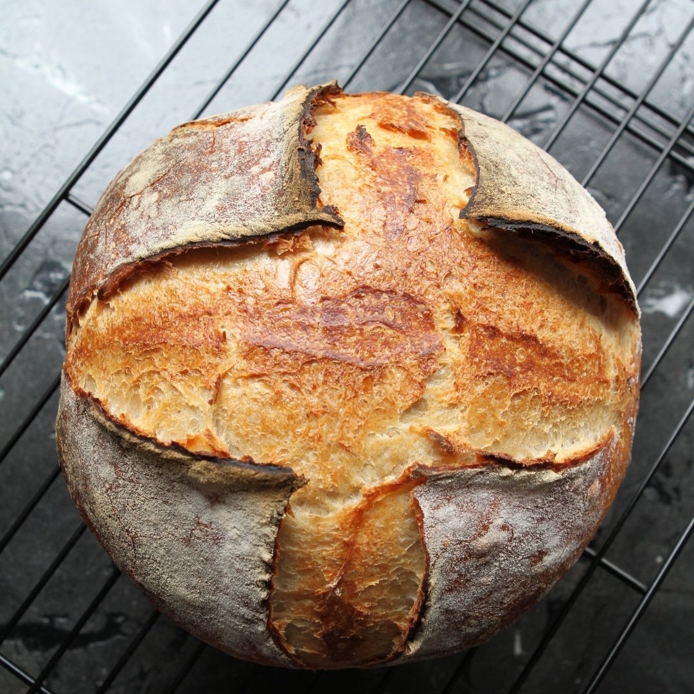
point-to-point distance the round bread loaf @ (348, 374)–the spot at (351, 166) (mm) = 84
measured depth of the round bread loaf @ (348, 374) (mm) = 405
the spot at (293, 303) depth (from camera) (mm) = 408
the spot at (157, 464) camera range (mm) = 409
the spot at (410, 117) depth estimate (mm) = 455
